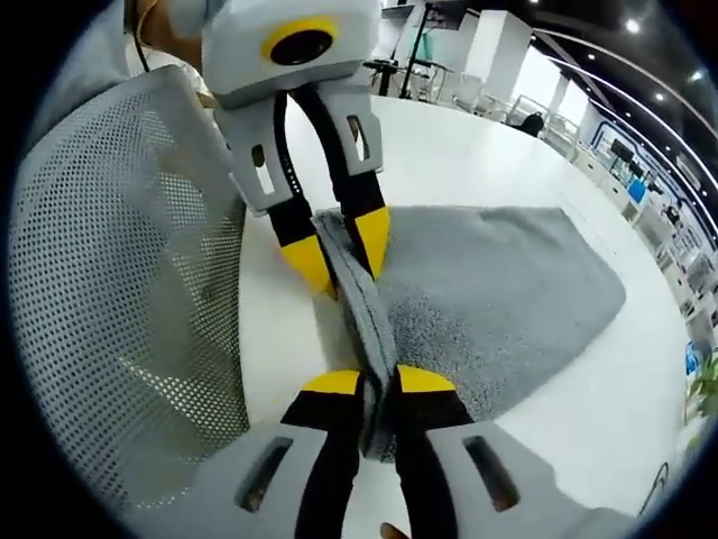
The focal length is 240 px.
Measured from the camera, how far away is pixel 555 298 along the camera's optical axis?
16.1cm

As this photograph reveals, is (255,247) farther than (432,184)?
No

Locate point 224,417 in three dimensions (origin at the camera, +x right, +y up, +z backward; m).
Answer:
(-0.077, -0.082, -0.088)

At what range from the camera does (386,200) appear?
0.756 ft

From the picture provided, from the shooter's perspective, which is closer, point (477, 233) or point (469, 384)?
point (469, 384)

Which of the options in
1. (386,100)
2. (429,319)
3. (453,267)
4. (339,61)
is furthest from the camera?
(386,100)

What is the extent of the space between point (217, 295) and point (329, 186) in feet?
0.503

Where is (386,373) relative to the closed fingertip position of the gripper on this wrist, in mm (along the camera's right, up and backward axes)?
(-4, 0, 19)

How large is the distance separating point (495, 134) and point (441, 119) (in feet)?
0.636

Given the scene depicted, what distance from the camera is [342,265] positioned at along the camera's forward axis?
0.472ft

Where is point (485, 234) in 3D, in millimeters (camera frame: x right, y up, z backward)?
(105, 26, -200)

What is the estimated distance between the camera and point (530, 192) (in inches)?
12.86

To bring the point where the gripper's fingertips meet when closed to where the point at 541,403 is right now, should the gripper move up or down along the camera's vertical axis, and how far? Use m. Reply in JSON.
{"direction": "down", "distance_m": 0.047}

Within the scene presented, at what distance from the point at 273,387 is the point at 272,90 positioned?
0.503 ft

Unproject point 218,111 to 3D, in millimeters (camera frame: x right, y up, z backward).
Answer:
(-76, 75, -82)

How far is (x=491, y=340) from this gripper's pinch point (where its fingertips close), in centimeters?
6.7

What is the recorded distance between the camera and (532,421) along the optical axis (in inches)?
4.23

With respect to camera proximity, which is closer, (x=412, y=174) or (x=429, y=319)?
(x=429, y=319)

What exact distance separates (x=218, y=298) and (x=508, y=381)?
193 mm

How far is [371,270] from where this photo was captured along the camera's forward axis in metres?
0.151

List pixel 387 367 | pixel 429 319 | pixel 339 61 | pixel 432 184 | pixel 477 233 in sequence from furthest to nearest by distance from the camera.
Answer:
pixel 432 184 > pixel 477 233 > pixel 429 319 > pixel 387 367 > pixel 339 61

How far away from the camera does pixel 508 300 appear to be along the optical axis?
15.5 cm

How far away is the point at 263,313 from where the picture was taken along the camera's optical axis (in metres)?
0.139

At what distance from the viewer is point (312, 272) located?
0.450 feet

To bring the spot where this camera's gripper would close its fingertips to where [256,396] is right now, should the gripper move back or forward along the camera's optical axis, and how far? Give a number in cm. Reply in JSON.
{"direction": "back", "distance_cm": 2.1}

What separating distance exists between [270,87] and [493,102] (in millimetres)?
4043

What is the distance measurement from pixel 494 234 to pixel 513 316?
0.087 metres
